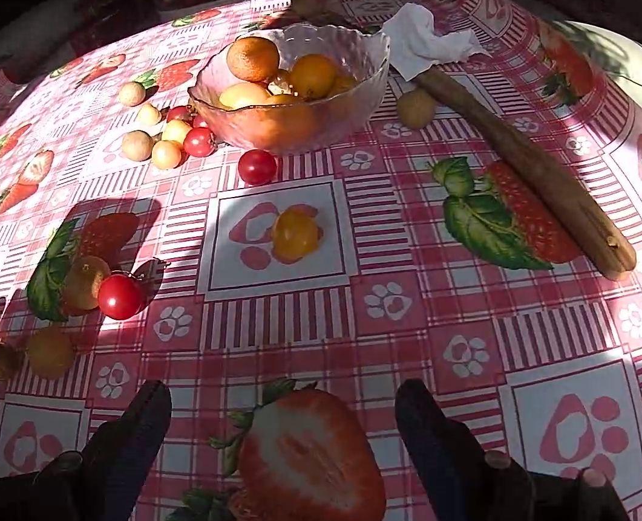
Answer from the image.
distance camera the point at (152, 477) Its depth is about 11.8 centimeters.
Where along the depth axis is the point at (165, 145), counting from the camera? 21.8 centimeters, roughly.
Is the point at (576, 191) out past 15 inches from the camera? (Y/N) N.
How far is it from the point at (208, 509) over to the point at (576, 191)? About 23.3 centimeters, straight-line.
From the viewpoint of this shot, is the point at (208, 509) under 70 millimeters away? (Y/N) N.
